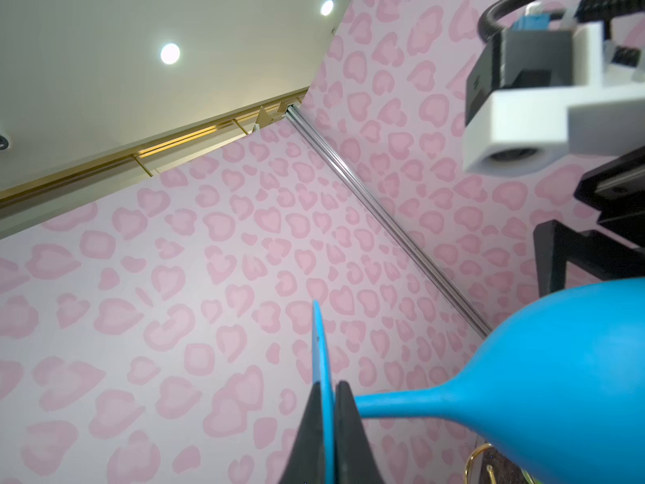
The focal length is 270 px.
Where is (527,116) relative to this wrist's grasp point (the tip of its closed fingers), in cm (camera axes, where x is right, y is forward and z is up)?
(7.5, 0.4, 9.4)

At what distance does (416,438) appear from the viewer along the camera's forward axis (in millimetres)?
599

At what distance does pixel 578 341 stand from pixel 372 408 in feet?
0.241

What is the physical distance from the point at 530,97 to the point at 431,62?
631 mm

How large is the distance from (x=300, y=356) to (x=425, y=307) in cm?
41.1

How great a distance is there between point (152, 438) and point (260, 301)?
26.2 centimetres

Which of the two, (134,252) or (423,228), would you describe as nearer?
(134,252)

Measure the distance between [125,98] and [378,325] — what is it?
202.0 cm

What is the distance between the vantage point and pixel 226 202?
0.651 metres

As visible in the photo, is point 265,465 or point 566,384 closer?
point 566,384

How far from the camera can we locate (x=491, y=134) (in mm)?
102

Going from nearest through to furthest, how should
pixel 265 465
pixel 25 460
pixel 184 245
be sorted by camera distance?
pixel 25 460 → pixel 265 465 → pixel 184 245

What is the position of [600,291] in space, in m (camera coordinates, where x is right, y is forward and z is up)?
(0.105, 0.100, -0.017)

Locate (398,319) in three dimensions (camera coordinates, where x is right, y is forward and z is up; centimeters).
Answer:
(20.6, 72.5, -19.6)

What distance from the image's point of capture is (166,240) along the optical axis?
0.553 metres

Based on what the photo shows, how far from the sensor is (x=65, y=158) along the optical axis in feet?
5.741

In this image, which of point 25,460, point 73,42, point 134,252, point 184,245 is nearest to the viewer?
point 25,460

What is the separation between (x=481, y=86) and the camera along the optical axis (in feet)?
0.358

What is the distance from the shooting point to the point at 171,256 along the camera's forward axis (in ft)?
1.788

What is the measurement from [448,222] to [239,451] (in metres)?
0.696

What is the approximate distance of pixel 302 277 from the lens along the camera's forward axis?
0.653m

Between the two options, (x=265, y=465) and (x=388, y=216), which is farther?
(x=388, y=216)

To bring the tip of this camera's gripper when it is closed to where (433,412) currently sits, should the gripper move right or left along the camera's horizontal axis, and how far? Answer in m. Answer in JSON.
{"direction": "right", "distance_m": 0.041}

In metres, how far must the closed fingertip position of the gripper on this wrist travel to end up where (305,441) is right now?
0.027

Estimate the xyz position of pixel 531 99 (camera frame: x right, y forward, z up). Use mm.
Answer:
(77, 98, 49)

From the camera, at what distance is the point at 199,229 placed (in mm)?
594

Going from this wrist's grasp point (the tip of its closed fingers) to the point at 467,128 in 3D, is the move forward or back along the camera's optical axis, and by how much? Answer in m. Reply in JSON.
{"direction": "forward", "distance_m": 0.027}
